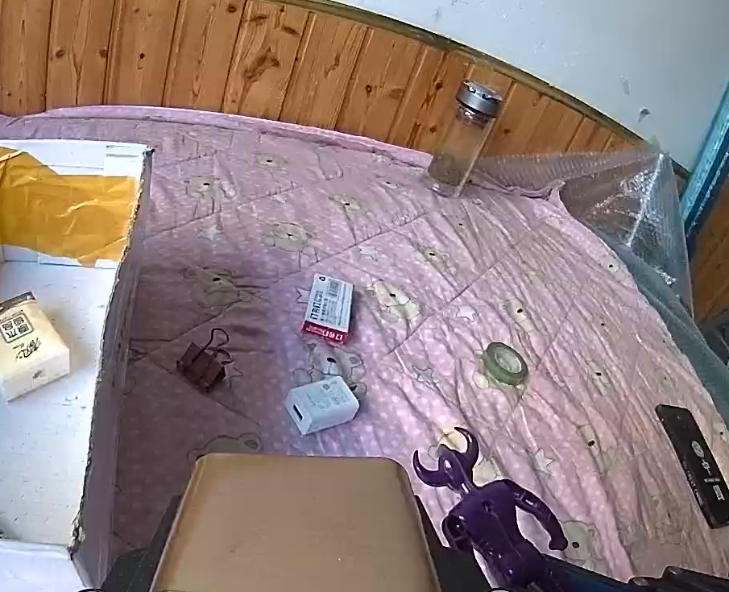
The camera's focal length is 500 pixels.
The range from the camera to the spot at pixel (272, 272) is 46.3cm.
Relative to the camera, the spot at pixel (322, 154) sits at a depth of 74.4cm.
In the comparison between the spot at pixel (329, 316) and the spot at pixel (80, 192), the closer to the camera is the spot at pixel (80, 192).
The z-distance from the camera to the spot at pixel (160, 156) is 58.6cm.
In this image, the depth of the spot at pixel (412, 126) is roughly 81.4cm.
